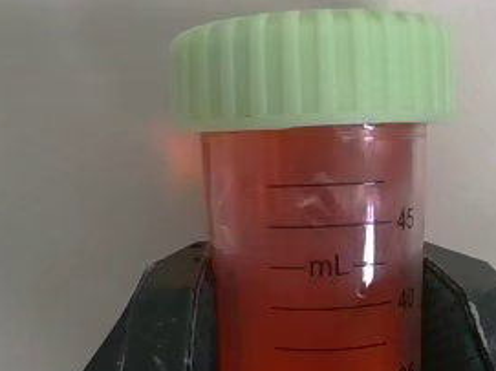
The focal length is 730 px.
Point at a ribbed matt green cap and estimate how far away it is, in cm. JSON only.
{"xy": [268, 72], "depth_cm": 7.7}
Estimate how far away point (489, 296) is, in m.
0.079
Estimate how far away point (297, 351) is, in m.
0.083
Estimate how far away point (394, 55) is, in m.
0.077
